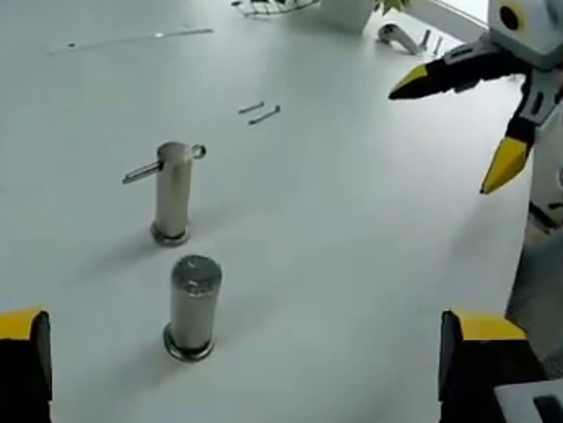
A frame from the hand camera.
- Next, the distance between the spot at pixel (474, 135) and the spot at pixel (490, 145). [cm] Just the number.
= 3.3
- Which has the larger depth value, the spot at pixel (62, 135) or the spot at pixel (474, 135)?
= spot at pixel (474, 135)
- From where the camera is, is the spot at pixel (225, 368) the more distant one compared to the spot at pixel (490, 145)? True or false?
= false
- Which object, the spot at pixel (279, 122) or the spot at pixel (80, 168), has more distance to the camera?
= spot at pixel (279, 122)
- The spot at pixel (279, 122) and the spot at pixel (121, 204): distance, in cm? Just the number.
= 19.2
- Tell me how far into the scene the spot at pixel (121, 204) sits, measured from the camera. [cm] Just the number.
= 21.9
